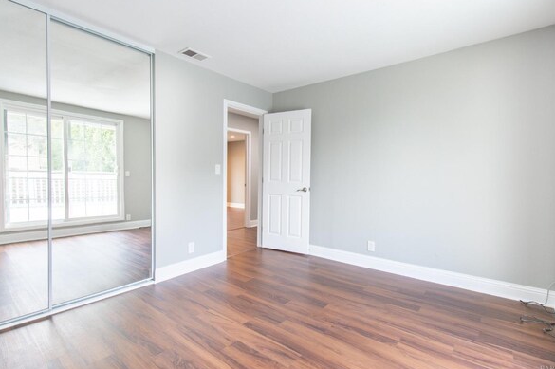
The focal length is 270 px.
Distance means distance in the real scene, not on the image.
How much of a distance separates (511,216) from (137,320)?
362 centimetres

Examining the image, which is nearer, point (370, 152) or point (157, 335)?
point (157, 335)

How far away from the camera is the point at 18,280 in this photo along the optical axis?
2468 mm

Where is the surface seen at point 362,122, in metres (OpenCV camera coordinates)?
(1.15, -0.84, 3.68)

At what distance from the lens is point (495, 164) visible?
2.81 metres

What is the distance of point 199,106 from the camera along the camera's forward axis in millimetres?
3444

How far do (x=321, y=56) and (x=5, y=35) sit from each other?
292cm

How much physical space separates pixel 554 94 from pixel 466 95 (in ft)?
2.19

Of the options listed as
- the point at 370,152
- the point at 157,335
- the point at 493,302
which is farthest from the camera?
the point at 370,152

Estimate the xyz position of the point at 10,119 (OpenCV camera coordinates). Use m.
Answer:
(-2.22, -0.54, 2.17)

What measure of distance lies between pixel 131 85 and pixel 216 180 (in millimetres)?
1522

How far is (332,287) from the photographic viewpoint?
9.79ft

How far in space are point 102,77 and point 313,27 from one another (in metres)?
2.14

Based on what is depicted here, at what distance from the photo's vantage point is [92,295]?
2570 millimetres

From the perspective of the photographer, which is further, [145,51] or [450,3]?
[145,51]

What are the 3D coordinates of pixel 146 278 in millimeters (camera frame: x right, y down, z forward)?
(-1480, 1059, 3012)

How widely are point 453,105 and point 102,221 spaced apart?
157 inches

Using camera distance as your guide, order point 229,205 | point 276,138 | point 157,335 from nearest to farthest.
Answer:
point 157,335
point 276,138
point 229,205

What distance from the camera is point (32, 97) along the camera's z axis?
223 centimetres

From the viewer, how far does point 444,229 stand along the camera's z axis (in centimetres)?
311

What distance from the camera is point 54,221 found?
2365 millimetres

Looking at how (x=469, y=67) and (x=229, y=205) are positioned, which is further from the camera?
(x=229, y=205)

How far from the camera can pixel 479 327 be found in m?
2.26
